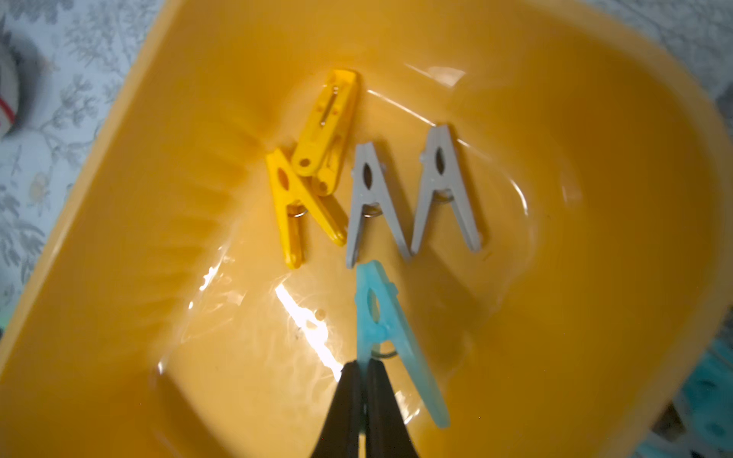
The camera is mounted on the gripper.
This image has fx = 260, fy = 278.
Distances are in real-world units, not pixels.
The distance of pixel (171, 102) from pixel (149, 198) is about 3.6 cm.
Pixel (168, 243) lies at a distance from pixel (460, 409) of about 15.2 cm.
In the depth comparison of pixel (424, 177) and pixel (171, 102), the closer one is pixel (171, 102).
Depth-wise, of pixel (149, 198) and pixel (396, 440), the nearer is pixel (396, 440).
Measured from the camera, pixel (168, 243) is 11.9 cm away.
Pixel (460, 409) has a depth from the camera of 11.7 cm.
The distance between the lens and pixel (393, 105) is 12.9 cm.
